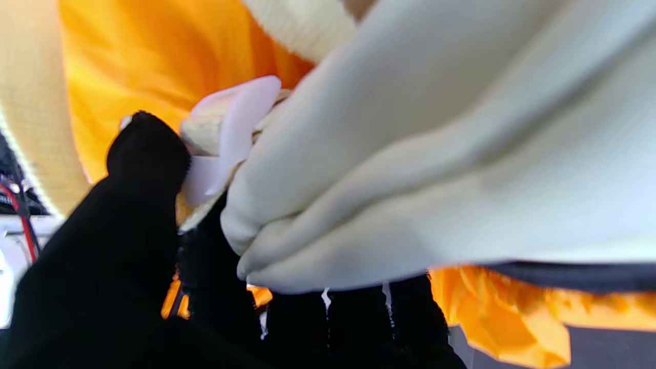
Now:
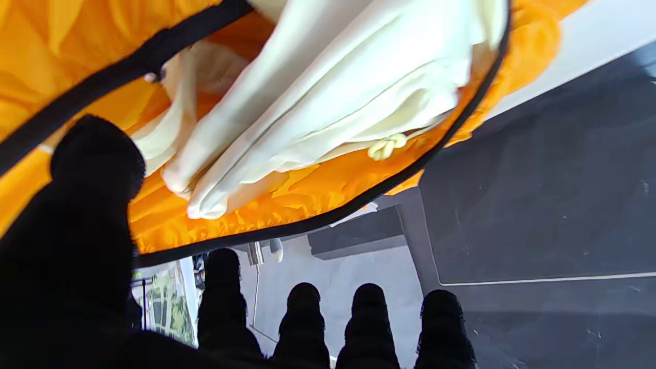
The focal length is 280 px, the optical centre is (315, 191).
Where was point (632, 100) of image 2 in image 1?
out of view
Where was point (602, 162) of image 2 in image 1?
out of view
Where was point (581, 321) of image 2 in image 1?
out of view
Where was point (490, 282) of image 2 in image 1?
out of view
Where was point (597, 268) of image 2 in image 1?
out of view
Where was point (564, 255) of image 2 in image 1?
out of view
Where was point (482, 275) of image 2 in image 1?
out of view
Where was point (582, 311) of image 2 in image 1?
out of view
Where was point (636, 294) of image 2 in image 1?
out of view
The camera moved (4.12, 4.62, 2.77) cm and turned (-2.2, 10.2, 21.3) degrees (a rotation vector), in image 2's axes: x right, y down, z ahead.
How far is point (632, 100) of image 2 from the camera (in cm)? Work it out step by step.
In image 1: out of view, so can't triangulate
Depth ≈ 30.4 cm
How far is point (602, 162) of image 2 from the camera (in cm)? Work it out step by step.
In image 1: out of view, so can't triangulate
Depth ≈ 32.7 cm
